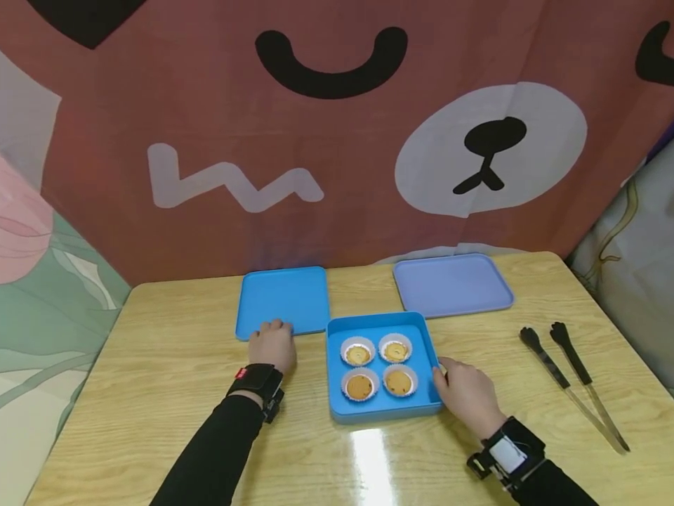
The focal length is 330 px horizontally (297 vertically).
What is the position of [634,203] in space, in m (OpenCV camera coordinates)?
(0.595, -0.111, 0.619)

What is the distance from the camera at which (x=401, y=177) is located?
578 mm

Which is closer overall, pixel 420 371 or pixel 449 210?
pixel 420 371

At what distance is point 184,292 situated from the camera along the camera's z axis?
78.3 cm

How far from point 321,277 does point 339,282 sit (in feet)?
0.162

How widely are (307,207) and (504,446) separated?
49.3 cm

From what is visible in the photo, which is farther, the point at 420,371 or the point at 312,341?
the point at 312,341

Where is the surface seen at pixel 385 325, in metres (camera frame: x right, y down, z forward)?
(0.093, 0.152, 0.623)

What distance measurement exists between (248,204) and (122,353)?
1.315 feet

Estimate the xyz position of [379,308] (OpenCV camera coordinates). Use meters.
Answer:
(0.089, 0.129, 0.685)

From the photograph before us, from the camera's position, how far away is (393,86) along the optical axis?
45.4 cm

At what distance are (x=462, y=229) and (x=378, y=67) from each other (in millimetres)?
410

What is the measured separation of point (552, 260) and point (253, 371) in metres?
0.709

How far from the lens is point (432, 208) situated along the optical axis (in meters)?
0.645

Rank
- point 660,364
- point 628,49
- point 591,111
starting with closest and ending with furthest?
point 628,49 < point 591,111 < point 660,364

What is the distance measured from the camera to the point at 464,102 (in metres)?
0.480

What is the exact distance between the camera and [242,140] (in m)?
0.513

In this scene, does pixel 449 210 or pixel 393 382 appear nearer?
pixel 393 382

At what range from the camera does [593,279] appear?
2.301ft

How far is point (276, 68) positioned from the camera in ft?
1.401

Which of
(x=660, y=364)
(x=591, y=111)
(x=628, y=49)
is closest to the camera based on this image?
(x=628, y=49)

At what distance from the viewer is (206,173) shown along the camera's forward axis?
56.4 cm

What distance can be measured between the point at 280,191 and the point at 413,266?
35.8 cm
